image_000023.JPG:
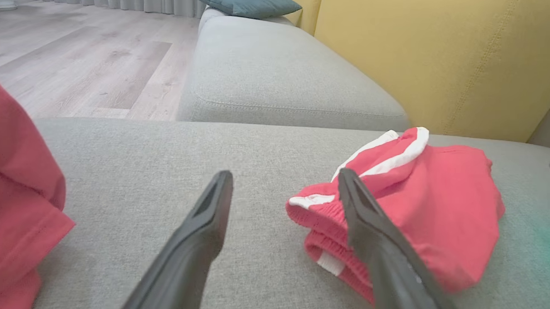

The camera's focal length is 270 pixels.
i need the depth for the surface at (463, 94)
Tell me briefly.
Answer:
Approximately 59.8 centimetres.
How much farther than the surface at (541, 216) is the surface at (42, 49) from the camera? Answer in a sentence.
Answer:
My estimate is 133.6 centimetres.
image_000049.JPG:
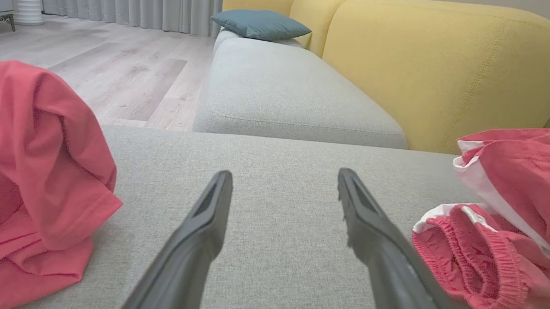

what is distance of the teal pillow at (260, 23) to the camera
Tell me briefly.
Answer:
159.8 centimetres from the camera.
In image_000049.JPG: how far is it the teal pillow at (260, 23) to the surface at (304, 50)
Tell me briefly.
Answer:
About 34.8 centimetres apart.
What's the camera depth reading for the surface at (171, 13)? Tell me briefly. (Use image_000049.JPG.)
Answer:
About 330.0 centimetres.
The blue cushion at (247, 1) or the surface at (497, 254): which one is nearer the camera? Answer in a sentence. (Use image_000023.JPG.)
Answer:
The surface at (497, 254) is in front.
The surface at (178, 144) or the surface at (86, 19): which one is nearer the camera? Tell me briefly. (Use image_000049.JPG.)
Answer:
the surface at (178, 144)
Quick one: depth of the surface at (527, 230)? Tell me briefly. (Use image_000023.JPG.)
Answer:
27.4 centimetres, roughly.
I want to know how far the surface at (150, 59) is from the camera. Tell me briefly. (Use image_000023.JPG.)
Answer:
Depth: 172.7 centimetres.
